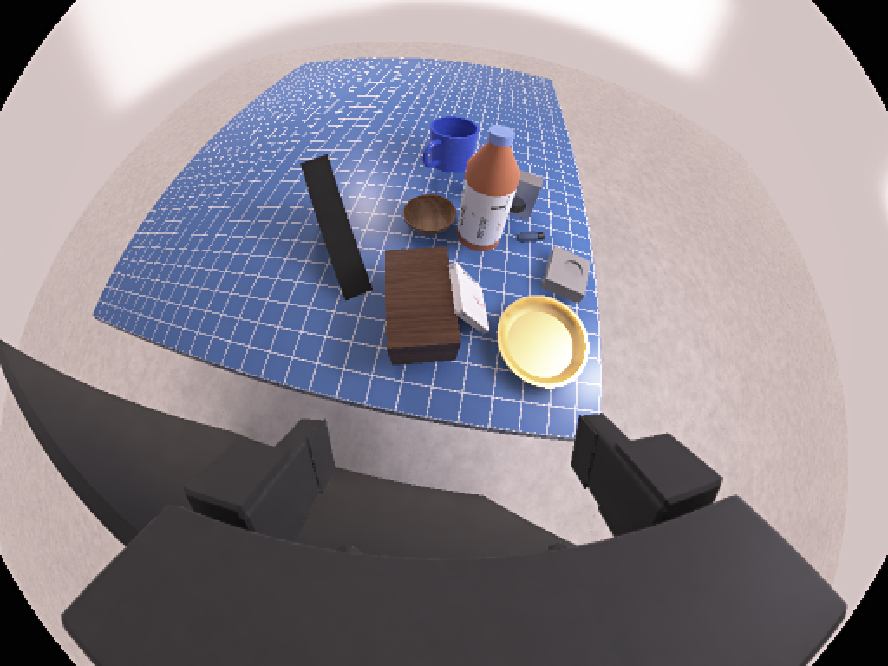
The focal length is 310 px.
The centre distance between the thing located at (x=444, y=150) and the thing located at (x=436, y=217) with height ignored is 7.2 inches.
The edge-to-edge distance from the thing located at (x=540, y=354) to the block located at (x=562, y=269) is 1.0 inches.
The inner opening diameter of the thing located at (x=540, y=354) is 4.6 inches.
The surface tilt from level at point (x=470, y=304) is 56 deg.
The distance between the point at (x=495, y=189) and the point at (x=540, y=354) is 8.4 inches.
